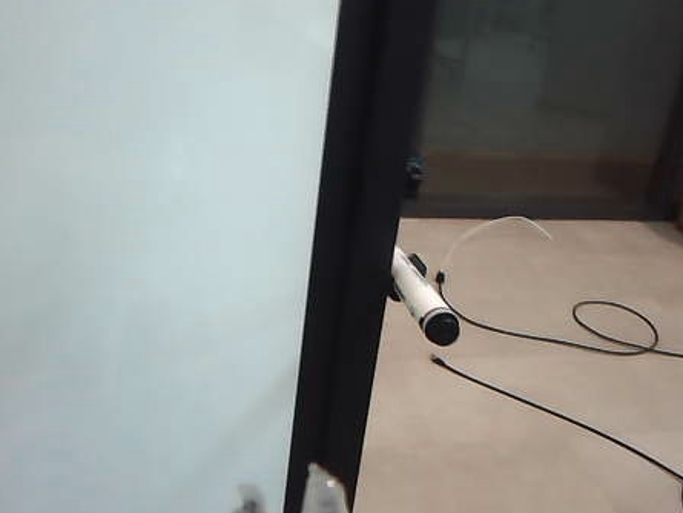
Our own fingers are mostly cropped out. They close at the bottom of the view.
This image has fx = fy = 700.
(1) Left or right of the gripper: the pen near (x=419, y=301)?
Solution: right
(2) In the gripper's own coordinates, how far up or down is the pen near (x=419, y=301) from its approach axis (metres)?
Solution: down by 0.099m
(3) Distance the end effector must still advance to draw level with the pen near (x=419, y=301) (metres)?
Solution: approx. 0.181m
